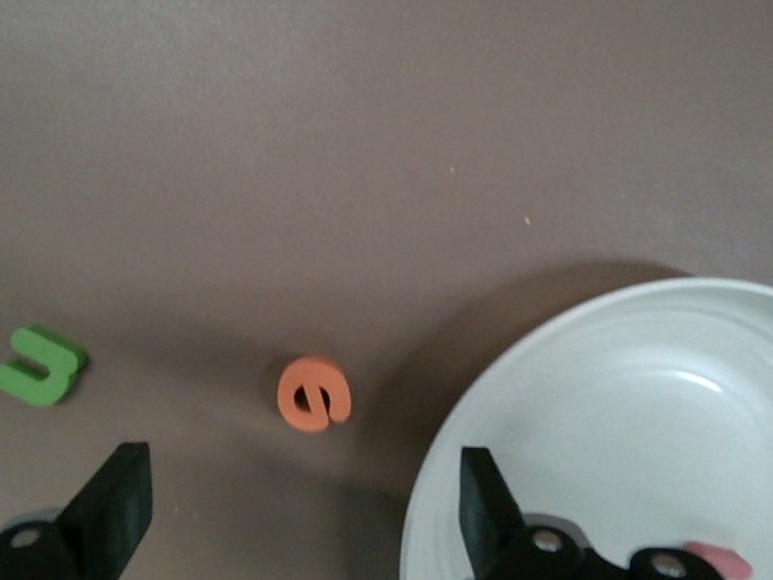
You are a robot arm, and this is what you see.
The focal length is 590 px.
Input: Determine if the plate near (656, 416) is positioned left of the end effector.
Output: No
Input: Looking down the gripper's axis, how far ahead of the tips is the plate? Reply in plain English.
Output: 5.4 cm in the pointing direction.
